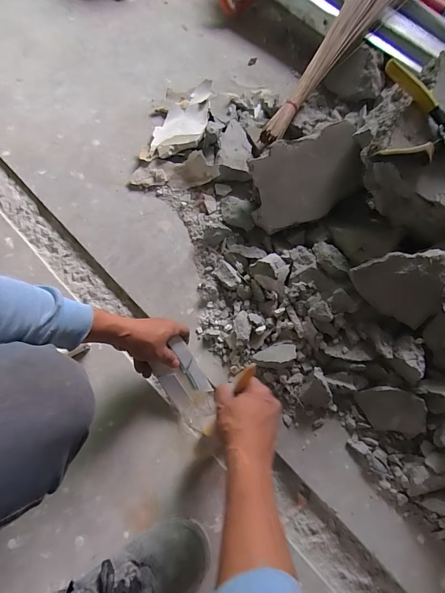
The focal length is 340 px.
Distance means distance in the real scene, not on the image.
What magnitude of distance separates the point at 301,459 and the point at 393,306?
0.300 meters

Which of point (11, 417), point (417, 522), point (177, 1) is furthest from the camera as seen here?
point (177, 1)

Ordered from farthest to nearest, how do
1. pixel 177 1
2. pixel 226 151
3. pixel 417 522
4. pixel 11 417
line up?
pixel 177 1 → pixel 226 151 → pixel 417 522 → pixel 11 417

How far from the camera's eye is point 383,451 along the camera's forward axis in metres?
0.569

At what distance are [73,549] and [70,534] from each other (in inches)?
0.80

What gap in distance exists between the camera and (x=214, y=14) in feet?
3.363

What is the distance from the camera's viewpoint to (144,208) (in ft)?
2.509

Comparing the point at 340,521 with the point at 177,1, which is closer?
the point at 340,521

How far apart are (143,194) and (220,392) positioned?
1.671ft

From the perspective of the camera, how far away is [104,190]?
77.1cm

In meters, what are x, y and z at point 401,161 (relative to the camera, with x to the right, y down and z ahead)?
(0.275, -0.208, 0.528)

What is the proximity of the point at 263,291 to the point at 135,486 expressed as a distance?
39.8 cm

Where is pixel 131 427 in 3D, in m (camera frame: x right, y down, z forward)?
(-0.156, 0.226, 0.593)

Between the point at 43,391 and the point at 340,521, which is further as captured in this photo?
the point at 340,521

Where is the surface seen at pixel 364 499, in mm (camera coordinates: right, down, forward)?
(228, 327, 550)

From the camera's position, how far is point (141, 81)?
0.907m

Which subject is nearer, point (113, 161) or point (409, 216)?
point (409, 216)

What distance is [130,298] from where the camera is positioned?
27.25 inches

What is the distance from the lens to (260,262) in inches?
25.50

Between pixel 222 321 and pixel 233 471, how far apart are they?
33.4cm

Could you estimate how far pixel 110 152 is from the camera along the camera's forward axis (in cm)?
80.1

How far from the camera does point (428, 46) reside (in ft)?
2.801

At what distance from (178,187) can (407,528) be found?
0.762 m
